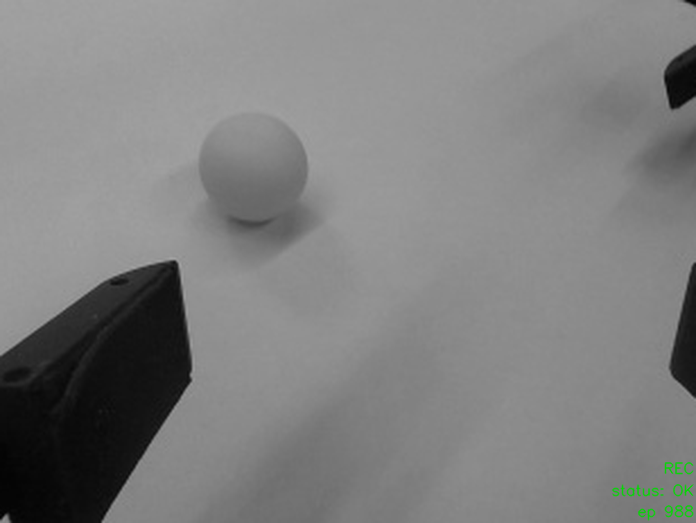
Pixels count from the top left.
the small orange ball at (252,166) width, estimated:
3.9 centimeters
